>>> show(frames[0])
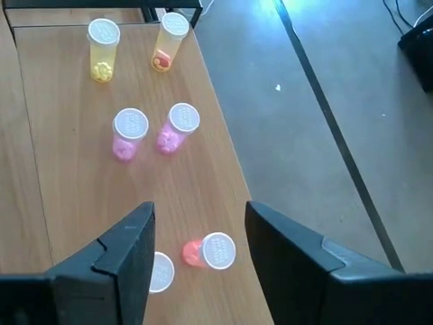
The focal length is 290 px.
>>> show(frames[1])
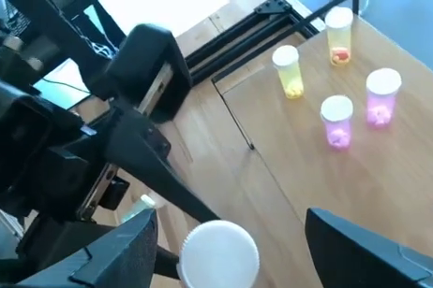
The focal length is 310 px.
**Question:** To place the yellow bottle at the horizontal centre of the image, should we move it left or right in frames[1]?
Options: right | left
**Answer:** left

